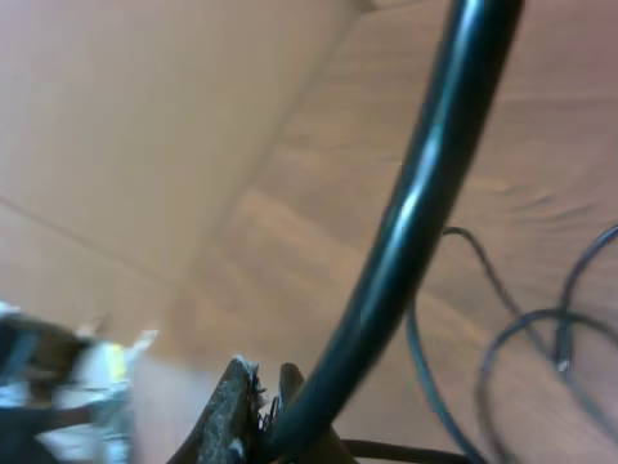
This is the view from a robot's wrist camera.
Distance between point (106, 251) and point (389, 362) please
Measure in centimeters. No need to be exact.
Looks like 52cm.
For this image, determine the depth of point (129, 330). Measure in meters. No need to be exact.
0.73m.
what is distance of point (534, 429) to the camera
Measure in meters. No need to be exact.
Around 0.28m.
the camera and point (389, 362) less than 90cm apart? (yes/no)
Yes
